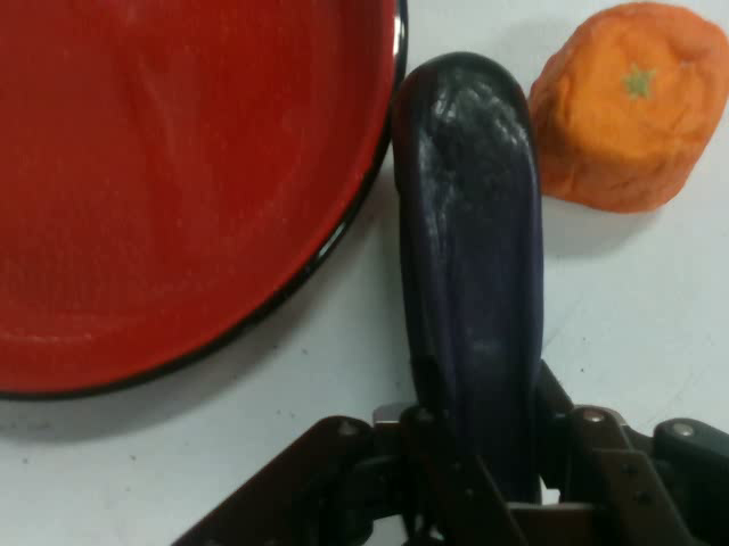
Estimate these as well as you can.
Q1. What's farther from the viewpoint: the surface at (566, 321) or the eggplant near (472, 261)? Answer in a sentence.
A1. Seen from the camera, of the surface at (566, 321) and the eggplant near (472, 261) the further one is the surface at (566, 321).

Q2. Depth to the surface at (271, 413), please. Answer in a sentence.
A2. Measured from the camera, the surface at (271, 413) is 24.2 cm away.

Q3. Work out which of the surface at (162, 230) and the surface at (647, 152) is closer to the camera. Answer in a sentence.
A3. Of the surface at (162, 230) and the surface at (647, 152), the shallower in depth is the surface at (647, 152).

